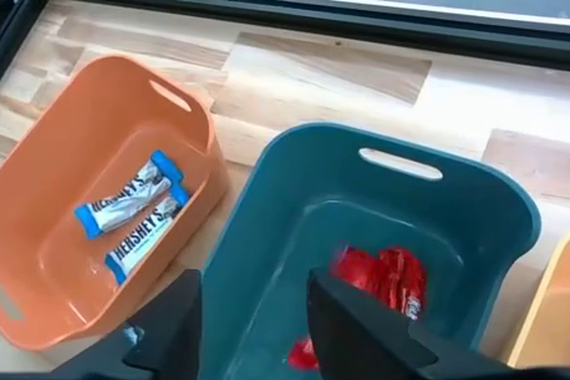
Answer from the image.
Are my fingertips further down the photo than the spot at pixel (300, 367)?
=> No.
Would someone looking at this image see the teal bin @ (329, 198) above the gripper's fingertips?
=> Yes.
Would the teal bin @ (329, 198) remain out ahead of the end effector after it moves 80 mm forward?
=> Yes.
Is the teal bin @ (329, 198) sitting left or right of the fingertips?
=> Right, that's it.
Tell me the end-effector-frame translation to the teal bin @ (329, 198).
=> Move the gripper 64 mm to the right, 31 mm down and 187 mm forward.
